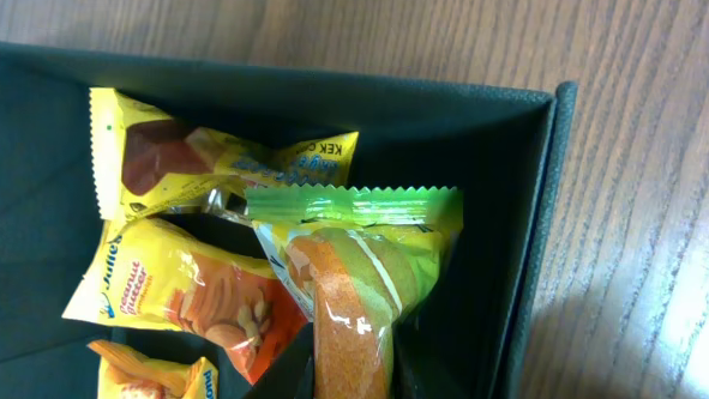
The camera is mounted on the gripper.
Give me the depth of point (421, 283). 0.088 m.
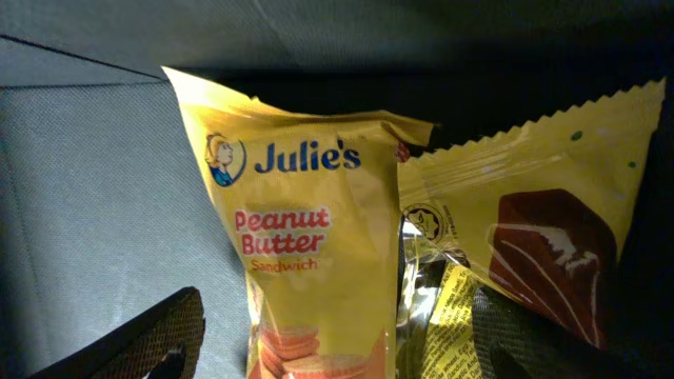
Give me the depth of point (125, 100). 0.106 m.
